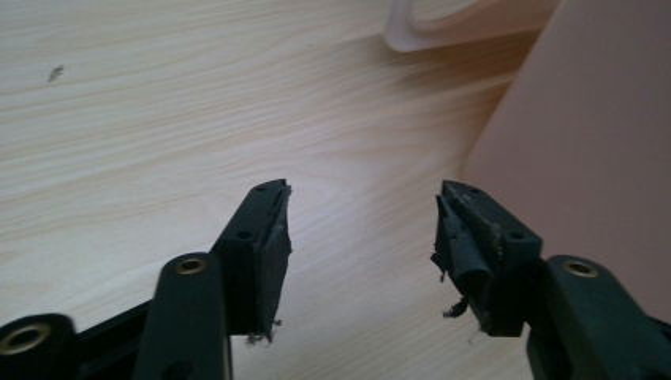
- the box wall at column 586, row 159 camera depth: 11.5 cm.
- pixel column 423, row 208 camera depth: 17.8 cm.
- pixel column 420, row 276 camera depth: 15.7 cm.
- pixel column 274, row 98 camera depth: 21.4 cm.
